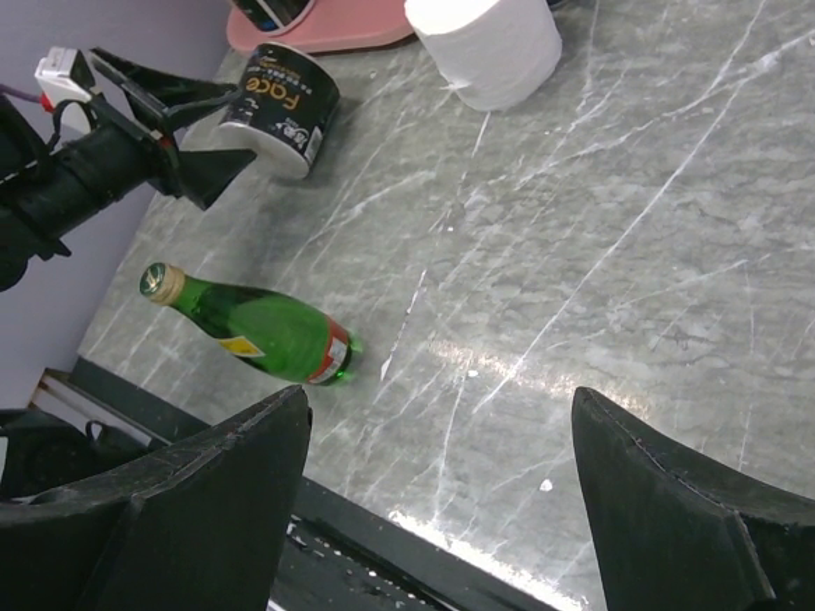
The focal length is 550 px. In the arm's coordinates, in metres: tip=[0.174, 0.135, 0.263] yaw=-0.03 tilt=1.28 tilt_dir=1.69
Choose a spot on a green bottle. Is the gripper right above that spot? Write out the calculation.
Green bottle: pixel (269, 329)
Where the gripper would land: (636, 486)
Offset right in the picture: about -0.245 m
Offset up in the picture: about 0.120 m
Picture right, in the arm's axes = (cos(yaw), sin(yaw)) = (cos(-0.03), sin(-0.03)) = (1.000, -0.030)
Picture up, in the arm's axes = (-sin(yaw), cos(yaw)) = (0.030, 1.000)
Move = offset right * picture right + offset up * picture up = -0.245 * (1.000, -0.030) + 0.120 * (0.030, 1.000) = (-0.241, 0.127) m
New position = tip + move = (0.174, 0.135) + (-0.241, 0.127) = (-0.067, 0.262) m
Length of the move = sqrt((-0.241)^2 + 0.127^2) = 0.272 m
Lined up (within 0.02 m)? 0.272 >= 0.02, so no
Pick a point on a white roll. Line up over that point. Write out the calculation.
White roll: pixel (495, 49)
Where the gripper would land: (636, 486)
Offset right in the picture: about -0.063 m
Offset up in the picture: about 0.354 m
Picture right, in the arm's axes = (cos(yaw), sin(yaw)) = (cos(-0.03), sin(-0.03)) = (1.000, -0.030)
Picture up, in the arm's axes = (-sin(yaw), cos(yaw)) = (0.030, 1.000)
Move = offset right * picture right + offset up * picture up = -0.063 * (1.000, -0.030) + 0.354 * (0.030, 1.000) = (-0.052, 0.356) m
New position = tip + move = (0.174, 0.135) + (-0.052, 0.356) = (0.122, 0.491) m
Length of the move = sqrt((-0.052)^2 + 0.356^2) = 0.360 m
Lined up already (within 0.02 m)? 0.360 >= 0.02, so no
